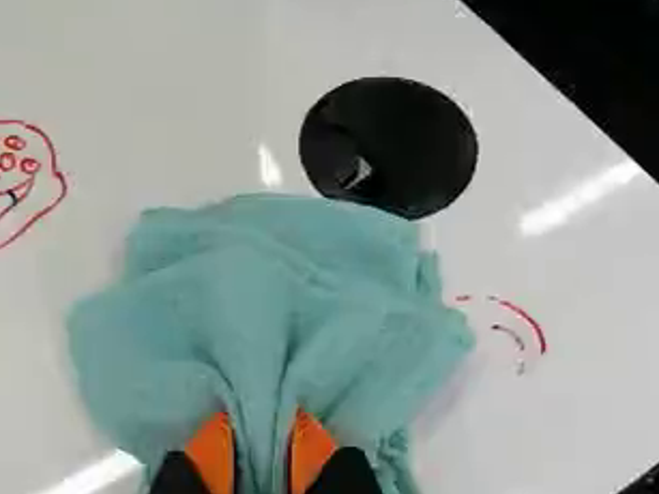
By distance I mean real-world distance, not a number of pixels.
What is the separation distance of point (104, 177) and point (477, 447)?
8.53 inches

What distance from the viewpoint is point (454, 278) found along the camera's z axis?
9.73 inches

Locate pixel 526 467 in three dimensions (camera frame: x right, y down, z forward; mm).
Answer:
(79, 89, 206)

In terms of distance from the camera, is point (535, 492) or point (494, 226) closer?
point (535, 492)

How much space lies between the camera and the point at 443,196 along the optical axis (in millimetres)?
268

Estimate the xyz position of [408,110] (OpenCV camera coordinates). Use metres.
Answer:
(0.039, -0.068, 0.293)

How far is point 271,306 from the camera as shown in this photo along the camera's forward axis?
0.19 m

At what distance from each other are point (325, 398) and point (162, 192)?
13.6 centimetres

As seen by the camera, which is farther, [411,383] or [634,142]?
[634,142]

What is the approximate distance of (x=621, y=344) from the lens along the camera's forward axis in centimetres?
23.8

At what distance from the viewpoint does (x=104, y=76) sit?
11.48 inches

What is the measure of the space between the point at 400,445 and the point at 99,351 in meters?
0.13

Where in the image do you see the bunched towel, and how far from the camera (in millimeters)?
[267,273], 202 millimeters

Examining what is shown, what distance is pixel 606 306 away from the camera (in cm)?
24.6

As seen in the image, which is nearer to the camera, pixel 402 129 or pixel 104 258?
pixel 104 258

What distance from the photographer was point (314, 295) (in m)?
0.20

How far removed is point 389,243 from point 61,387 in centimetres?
15.7

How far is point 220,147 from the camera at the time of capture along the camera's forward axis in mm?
274
